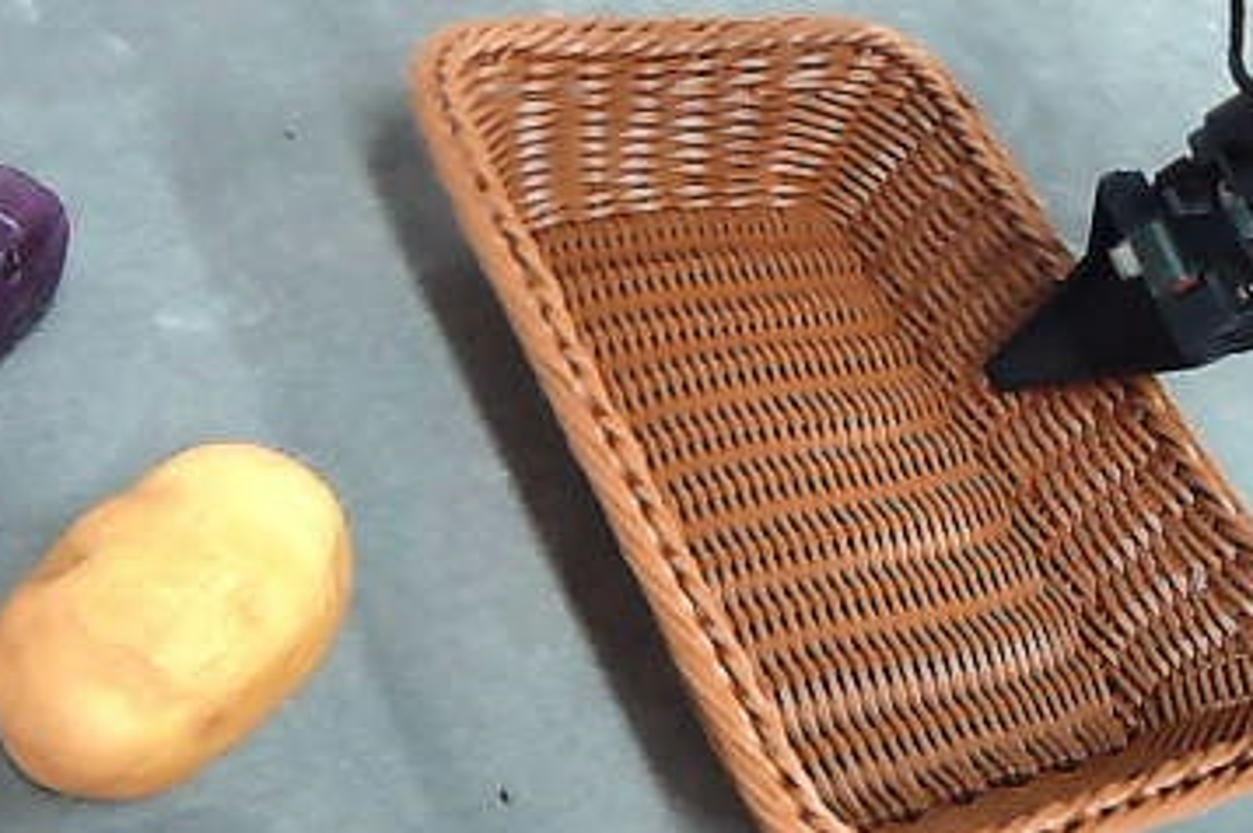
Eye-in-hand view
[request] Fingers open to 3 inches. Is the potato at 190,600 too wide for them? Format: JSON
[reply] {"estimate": false}
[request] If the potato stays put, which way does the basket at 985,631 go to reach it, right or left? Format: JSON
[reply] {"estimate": "left"}
